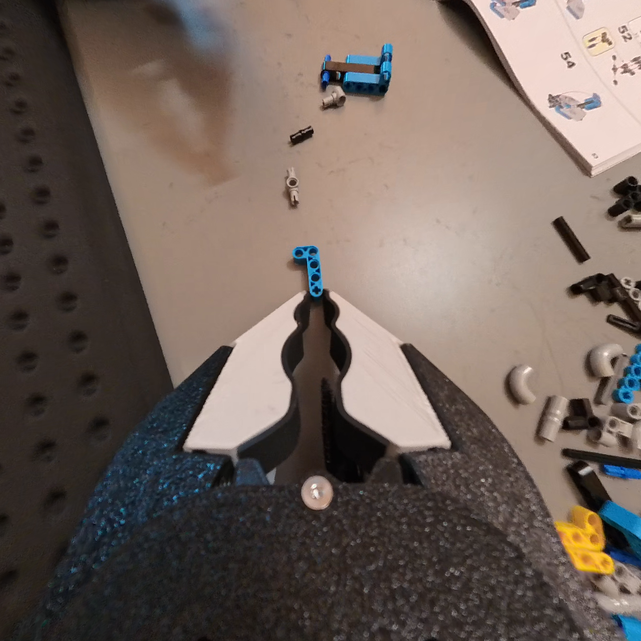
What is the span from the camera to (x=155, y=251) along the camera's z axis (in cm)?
16.3

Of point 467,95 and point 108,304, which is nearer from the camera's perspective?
point 108,304

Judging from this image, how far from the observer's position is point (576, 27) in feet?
0.640

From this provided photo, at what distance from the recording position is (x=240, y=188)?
0.569 ft

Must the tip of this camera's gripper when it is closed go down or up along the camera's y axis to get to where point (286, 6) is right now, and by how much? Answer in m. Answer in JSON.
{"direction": "up", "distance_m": 0.228}

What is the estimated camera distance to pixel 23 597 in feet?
0.353

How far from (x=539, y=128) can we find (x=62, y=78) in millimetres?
321

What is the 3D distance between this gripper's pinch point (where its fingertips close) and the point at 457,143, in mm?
145

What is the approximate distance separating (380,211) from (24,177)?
0.203 metres

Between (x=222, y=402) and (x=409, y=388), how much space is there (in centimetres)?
5.3

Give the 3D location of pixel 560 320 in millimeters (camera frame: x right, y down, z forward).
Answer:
(140, 0, 158)

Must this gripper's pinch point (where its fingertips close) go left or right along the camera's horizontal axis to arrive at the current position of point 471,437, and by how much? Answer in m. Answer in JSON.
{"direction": "right", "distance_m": 0.037}

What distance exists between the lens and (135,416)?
0.126 metres

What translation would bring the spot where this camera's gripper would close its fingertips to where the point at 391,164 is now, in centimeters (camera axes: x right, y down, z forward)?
(4.8, -8.9, 2.7)

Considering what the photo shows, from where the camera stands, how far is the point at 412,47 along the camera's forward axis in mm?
201

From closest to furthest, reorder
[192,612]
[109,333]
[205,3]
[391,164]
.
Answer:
[192,612]
[109,333]
[391,164]
[205,3]

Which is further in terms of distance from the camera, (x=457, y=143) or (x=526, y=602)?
(x=457, y=143)

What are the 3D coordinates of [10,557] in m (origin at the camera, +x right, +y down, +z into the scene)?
(-0.127, 0.097, 0.110)

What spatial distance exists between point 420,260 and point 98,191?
196 mm

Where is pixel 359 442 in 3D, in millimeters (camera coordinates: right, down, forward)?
(10, 32, 70)

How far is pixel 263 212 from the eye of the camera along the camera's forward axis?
0.558ft

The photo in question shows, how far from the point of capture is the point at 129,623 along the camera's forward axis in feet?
0.123

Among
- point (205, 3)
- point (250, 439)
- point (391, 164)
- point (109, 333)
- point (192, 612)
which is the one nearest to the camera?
point (192, 612)

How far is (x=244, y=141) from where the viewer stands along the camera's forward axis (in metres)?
0.181

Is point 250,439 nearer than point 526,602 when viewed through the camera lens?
No

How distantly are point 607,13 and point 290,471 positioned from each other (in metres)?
0.383
